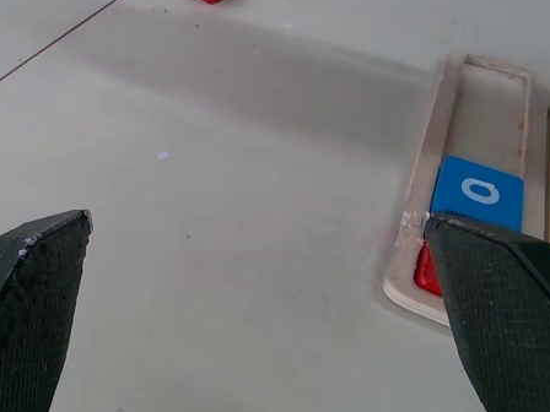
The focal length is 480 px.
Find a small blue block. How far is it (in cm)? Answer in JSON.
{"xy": [472, 190], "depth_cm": 18.8}
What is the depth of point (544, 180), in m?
0.199
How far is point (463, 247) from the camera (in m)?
0.088
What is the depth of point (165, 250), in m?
0.173
